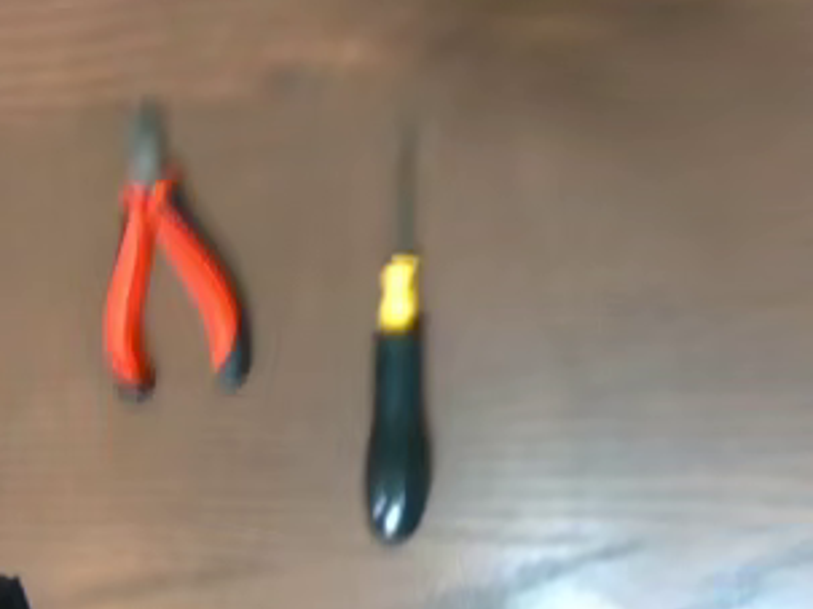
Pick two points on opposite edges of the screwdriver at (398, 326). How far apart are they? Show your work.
Physical size ≈ 14.0 cm
Edges: (398, 154), (398, 540)
Size in the image = 540 - 154 = 386 px
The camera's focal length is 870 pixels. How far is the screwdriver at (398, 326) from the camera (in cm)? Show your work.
Distance = focal length · physical size / size in the image = 870 · 14.0 / 386 = 31.6 cm
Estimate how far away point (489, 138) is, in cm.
31.4
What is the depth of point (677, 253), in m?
0.305
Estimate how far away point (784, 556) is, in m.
0.303
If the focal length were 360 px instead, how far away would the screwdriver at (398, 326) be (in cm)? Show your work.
Distance = focal length · physical size / size in the image = 360 · 14.0 / 386 = 13.1 cm
